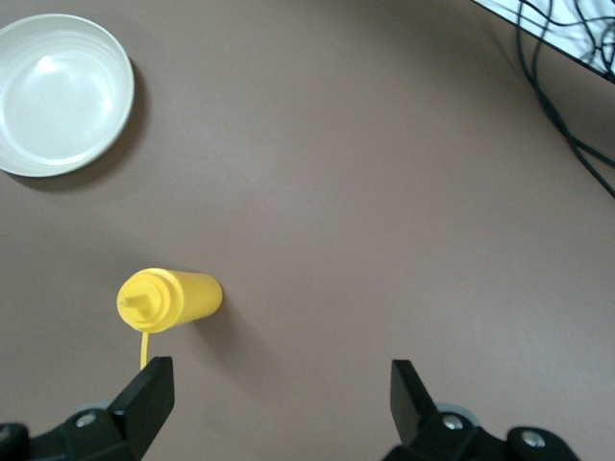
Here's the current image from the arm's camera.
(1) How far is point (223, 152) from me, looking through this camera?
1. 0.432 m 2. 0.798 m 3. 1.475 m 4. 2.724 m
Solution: 1.
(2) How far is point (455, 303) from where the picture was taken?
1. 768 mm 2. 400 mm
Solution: 2.
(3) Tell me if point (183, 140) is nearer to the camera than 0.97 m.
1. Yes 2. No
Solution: 1.
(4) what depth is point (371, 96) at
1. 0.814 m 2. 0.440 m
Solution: 2.
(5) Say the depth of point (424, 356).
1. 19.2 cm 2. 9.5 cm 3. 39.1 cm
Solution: 3.
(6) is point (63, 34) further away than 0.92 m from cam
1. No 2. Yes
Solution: 1.
